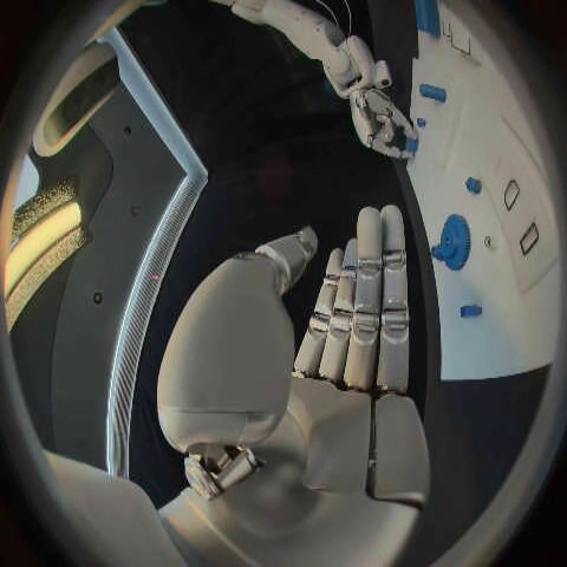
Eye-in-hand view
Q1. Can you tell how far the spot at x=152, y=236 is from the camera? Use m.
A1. 1.030 m

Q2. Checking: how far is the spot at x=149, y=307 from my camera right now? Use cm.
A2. 101.2 cm

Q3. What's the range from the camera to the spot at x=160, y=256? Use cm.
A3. 109.8 cm

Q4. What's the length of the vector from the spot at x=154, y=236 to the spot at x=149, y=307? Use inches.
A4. 18.1 in

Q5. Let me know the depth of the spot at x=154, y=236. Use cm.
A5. 103.8 cm

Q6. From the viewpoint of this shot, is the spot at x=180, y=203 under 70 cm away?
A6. No

